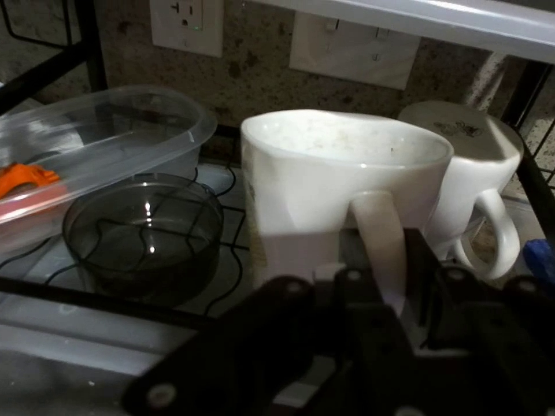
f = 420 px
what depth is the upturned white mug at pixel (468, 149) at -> Roughly 0.296 metres from the viewpoint.
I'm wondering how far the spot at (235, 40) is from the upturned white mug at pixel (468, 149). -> My estimate is 0.236 metres.
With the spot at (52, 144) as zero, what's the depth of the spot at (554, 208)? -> -0.155 metres, approximately.
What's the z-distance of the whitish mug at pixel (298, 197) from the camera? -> Roughly 0.168 metres from the viewpoint.
